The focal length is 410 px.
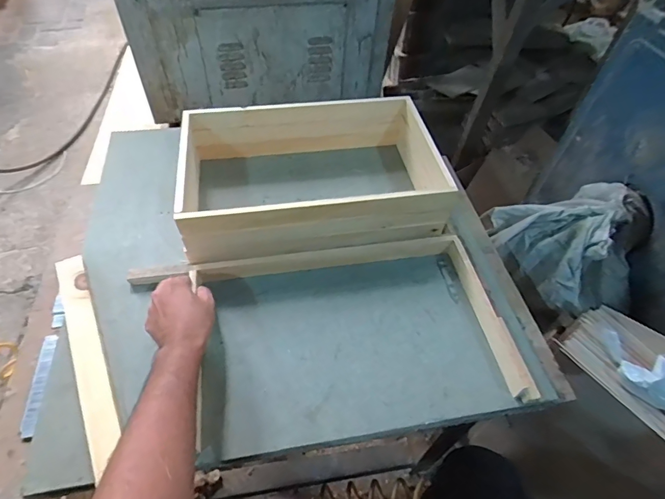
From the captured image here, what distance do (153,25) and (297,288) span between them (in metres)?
0.987

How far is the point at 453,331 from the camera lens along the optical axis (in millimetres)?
540

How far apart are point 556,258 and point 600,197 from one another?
0.143 m

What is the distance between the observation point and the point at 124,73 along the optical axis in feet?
5.641

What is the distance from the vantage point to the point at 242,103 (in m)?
1.347

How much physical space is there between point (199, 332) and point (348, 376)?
18.5 cm

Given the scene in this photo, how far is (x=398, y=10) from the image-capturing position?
146.0 centimetres

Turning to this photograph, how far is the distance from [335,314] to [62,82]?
182.4cm

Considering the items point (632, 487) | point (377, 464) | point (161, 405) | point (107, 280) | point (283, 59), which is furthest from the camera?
point (283, 59)

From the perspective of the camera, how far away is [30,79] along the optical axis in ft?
5.688

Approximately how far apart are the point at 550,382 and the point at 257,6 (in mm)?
1157

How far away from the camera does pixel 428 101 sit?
1.411m

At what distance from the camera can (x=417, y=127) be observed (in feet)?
2.214

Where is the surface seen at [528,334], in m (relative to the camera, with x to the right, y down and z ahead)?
(0.267, 0.116, 0.552)

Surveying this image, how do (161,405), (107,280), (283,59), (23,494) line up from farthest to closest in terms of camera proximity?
1. (283,59)
2. (107,280)
3. (23,494)
4. (161,405)

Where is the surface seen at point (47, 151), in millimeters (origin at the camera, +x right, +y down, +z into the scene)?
(-1008, -347, 1433)

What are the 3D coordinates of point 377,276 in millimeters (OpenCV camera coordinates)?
(66, 39, 594)

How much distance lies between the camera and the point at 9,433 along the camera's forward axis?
450mm

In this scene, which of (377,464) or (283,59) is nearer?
(377,464)

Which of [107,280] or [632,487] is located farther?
[632,487]

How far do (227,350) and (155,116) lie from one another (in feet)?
3.611

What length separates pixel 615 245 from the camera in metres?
0.655

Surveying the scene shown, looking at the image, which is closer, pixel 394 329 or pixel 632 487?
pixel 394 329
